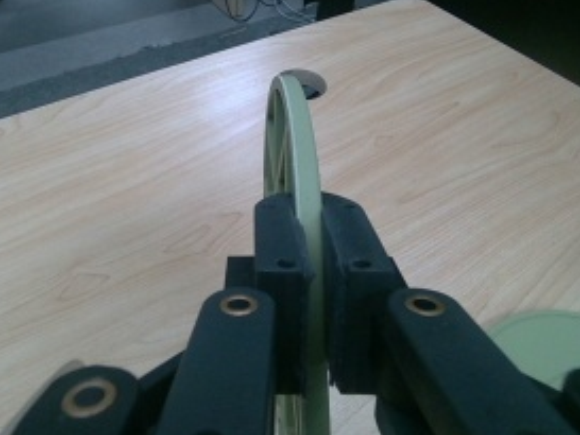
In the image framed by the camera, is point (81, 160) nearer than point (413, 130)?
Yes

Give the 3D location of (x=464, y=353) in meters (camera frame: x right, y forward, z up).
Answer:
(0.023, 0.063, -0.018)

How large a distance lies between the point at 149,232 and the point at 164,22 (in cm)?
149.3

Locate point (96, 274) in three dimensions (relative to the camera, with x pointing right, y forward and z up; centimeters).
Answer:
(-12.2, 28.3, -3.6)

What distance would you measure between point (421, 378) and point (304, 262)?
0.028 meters

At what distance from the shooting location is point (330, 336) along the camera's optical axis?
87 mm

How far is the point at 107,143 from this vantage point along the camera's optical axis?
35.8cm

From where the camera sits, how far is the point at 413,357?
65 millimetres

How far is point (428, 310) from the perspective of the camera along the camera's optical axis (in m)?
0.076

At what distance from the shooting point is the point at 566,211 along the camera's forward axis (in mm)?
365

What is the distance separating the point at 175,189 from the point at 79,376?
285 millimetres

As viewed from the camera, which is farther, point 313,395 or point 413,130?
point 413,130

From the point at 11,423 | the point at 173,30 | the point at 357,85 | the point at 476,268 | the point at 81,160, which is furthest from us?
the point at 173,30

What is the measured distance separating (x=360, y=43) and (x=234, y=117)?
18.7cm

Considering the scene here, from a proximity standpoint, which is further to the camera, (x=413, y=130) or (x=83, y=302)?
(x=413, y=130)

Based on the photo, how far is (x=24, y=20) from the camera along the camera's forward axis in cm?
150.0

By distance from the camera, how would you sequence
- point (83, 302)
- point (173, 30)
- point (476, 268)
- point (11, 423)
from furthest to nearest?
point (173, 30)
point (476, 268)
point (83, 302)
point (11, 423)

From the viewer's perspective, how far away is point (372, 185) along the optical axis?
36.0 centimetres

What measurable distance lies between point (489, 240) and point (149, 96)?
0.300 m

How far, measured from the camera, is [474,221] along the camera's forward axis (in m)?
0.349

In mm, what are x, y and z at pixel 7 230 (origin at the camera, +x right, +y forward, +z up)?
(-190, 296, -9)

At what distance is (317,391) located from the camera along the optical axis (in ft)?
0.290

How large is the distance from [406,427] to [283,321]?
0.025m
